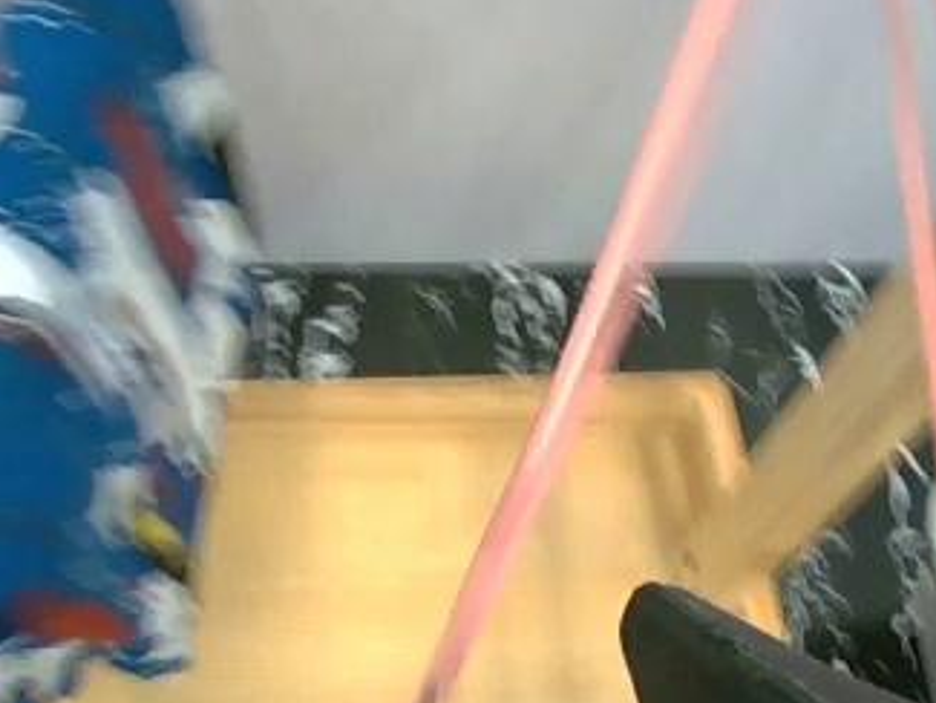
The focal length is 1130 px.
Moving forward 20 cm along where it's aimed, does the hand stay short of the cloth near (21, 338)?
A) No
B) Yes
A

Relative to the hand, does the cloth near (21, 338) fall on the left or right?
A) right
B) left
B

